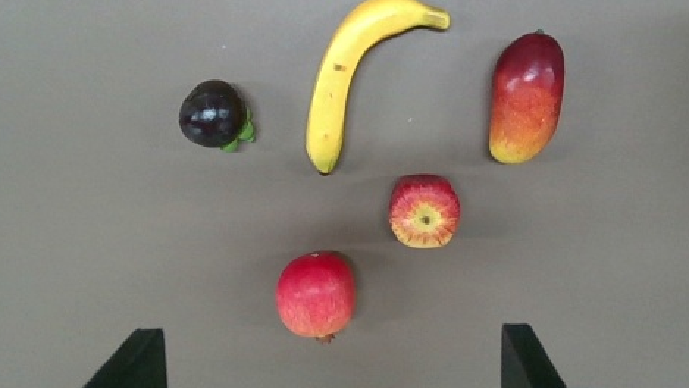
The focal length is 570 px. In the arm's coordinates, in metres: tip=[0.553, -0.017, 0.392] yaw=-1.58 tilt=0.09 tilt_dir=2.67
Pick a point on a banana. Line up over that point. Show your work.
Banana: at (387, 15)
Where the gripper would land: (378, 119)
Gap right in the image ≈ 0.010 m
Gap up in the image ≈ 0.099 m
Image right, in the arm's axes = (cos(yaw), sin(yaw)) = (cos(-1.58), sin(-1.58)) = (-0.009, -1.000)
Image up, in the arm's axes = (-sin(yaw), cos(yaw)) = (1.000, -0.009)
Move = gap right × image right + gap up × image up = 0.010 × (-0.009, -1.000) + 0.099 × (1.000, -0.009) = (0.099, -0.011) m
New position = tip + move = (0.553, -0.017) + (0.099, -0.011) = (0.652, -0.028) m
Length of the move = √(0.099² + (-0.011)²) = 0.100 m
Lined up before the move (within 0.02 m)? 0.100 ≥ 0.02, so no
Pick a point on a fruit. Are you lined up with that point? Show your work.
Fruit: at (425, 205)
Where the gripper would land: (378, 119)
Gap right in the image ≈ 0.042 m
Gap up in the image ≈ -0.069 m
Image right, in the arm's axes = (cos(yaw), sin(yaw)) = (cos(-1.58), sin(-1.58)) = (-0.009, -1.000)
Image up, in the arm's axes = (-sin(yaw), cos(yaw)) = (1.000, -0.009)
Move = gap right × image right + gap up × image up = 0.042 × (-0.009, -1.000) + (-0.069) × (1.000, -0.009) = (-0.069, -0.041) m
New position = tip + move = (0.553, -0.017) + (-0.069, -0.041) = (0.484, -0.058) m
Length of the move = √((-0.069)² + (-0.041)²) = 0.080 m
Lined up (within 0.02 m)? 0.080 ≥ 0.02, so no
